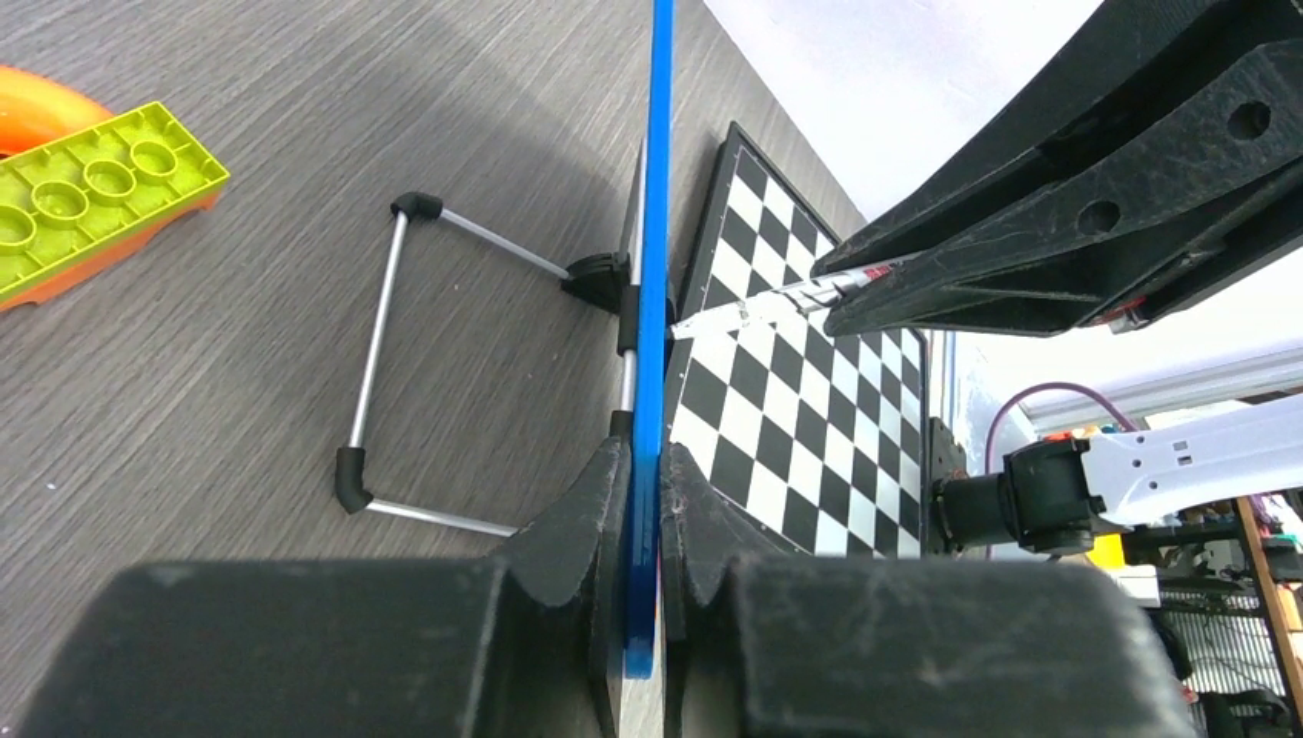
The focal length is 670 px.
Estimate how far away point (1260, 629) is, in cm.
307.2
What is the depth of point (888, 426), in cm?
57.3
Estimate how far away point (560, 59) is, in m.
0.436
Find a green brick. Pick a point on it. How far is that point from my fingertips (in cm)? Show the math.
Where the fingertips would meet: pixel (639, 453), depth: about 14.9 cm
Green brick: pixel (92, 192), depth: about 20.7 cm
Ahead = object depth - fingertip depth = 20.7 - 14.9 = 5.8 cm
Right of the fingertips: about -17.3 cm
Down from the fingertips: about -7.5 cm
Straight-line distance = sqrt(ahead^2 + right^2 + down^2) = sqrt(5.8^2 + (-17.3)^2 + (-7.5)^2) = 19.7 cm
